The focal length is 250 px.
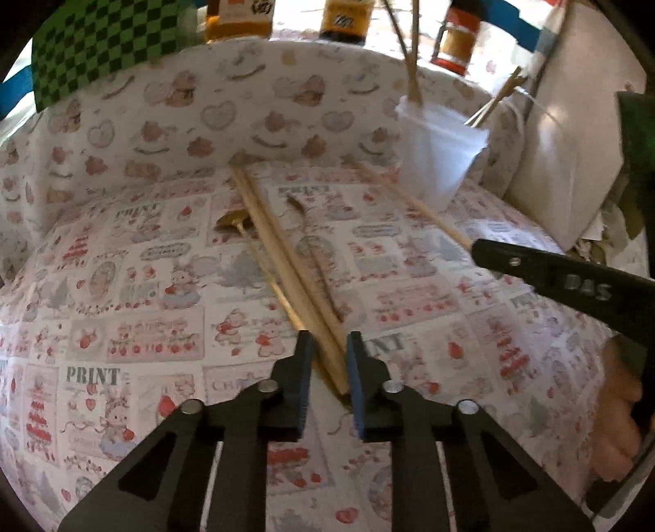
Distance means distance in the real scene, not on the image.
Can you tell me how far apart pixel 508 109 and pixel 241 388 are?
504mm

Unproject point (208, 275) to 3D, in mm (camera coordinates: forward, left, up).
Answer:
(160, 80, -1)

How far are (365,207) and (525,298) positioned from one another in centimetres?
18.4

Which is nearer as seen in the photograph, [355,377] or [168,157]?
[355,377]

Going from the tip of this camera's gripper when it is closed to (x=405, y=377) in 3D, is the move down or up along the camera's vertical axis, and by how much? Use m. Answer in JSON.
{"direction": "down", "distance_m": 0.026}

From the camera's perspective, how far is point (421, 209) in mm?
236

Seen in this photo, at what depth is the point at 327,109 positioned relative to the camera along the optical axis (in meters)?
0.238

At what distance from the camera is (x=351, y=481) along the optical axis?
9.2 centimetres

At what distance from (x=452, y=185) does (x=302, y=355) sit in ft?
0.737

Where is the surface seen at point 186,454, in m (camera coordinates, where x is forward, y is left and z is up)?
(0.042, 0.034, -0.044)

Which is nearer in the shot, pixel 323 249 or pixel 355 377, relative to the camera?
pixel 355 377

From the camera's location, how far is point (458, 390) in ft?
0.422

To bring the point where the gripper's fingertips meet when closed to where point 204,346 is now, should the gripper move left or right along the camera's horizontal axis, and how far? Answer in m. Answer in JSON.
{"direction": "left", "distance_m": 0.069}

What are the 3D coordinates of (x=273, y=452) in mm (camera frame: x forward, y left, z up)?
(98, 26, -87)

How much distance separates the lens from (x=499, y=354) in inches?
5.78

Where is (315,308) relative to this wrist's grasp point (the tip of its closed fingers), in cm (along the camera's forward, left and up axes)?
(2.0, 0.6, 1.4)

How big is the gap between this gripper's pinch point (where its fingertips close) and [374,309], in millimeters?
45

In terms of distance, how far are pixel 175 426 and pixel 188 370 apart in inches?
2.98

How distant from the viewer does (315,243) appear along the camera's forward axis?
19.2cm

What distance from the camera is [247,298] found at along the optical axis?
0.504 ft

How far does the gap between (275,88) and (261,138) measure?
60mm

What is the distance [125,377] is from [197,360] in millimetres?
51

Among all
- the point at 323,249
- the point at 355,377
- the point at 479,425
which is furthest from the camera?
the point at 323,249

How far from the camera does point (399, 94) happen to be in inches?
9.50

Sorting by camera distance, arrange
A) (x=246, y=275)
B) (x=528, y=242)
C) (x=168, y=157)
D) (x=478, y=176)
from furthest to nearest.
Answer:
(x=478, y=176)
(x=528, y=242)
(x=168, y=157)
(x=246, y=275)

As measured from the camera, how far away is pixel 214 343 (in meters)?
0.131

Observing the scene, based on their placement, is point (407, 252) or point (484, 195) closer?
point (407, 252)
